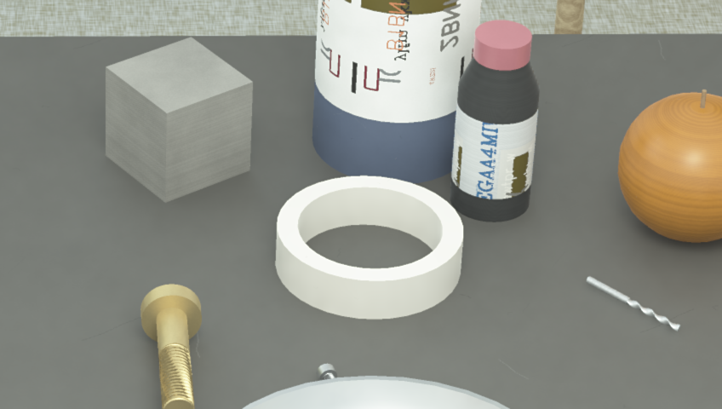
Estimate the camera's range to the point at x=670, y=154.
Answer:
The depth is 1.68 m.
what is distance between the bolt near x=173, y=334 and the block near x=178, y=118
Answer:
Just about 0.16 m.
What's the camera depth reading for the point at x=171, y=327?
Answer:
The point at x=171, y=327 sits about 1.60 m away.
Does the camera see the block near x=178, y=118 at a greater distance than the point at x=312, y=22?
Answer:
No
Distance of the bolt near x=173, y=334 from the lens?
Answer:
I'd say 1.60 m.
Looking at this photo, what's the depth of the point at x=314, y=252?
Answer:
1.66 m from the camera.
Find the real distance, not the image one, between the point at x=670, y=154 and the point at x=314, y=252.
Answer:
0.19 m
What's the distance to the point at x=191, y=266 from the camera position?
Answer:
It's 1.69 m away.
